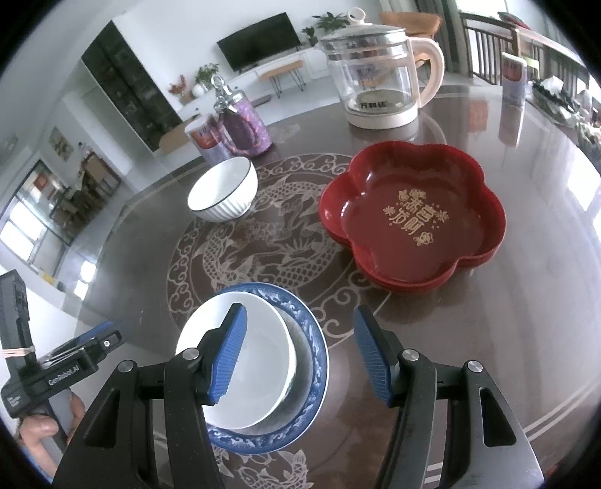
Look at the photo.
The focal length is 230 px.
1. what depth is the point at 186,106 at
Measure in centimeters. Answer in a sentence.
It's roughly 237.9 centimetres from the lens.
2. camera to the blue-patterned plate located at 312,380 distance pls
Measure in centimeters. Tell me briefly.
15.2 centimetres from the camera.
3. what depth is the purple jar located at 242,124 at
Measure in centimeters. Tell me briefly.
37.3 centimetres or so.
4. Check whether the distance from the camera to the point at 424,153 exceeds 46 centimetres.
No.
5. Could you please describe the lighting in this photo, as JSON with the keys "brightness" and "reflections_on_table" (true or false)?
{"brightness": "bright", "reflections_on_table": true}
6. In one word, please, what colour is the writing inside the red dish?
Gold
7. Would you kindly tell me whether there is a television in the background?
Yes, there is a television in the background.
